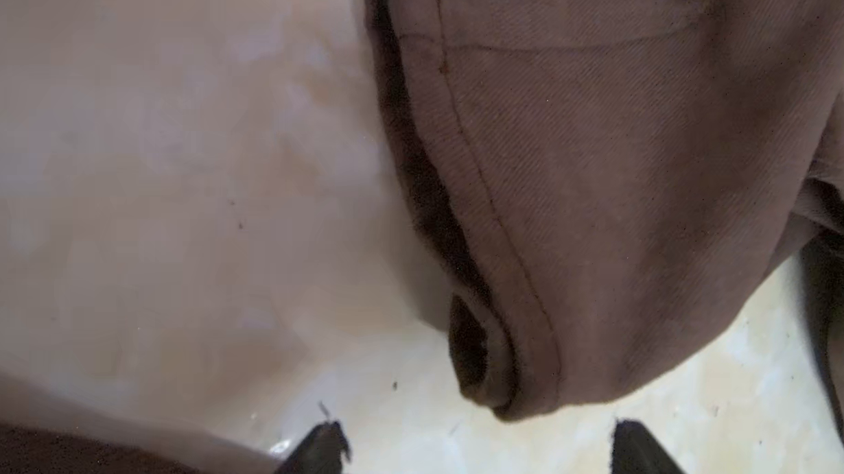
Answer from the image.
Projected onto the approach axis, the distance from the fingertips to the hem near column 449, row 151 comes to two inches.
